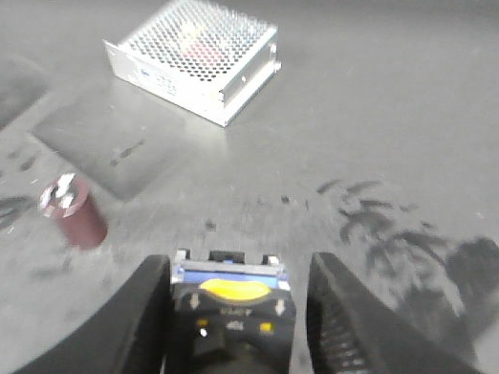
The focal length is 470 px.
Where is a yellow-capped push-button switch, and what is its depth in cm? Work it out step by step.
Pixel: (236, 291)
Edge pixels: (201, 288), (269, 292)
Size in pixels = sqrt((269 - 201)^2 + (292 - 288)^2) = 68 px
True size ≈ 1.5 cm
Distance = focal length * true size / size in pixels = 470 * 1.5 / 68 = 10.4 cm
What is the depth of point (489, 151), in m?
0.389
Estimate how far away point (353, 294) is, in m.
0.096
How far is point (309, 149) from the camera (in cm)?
39.6
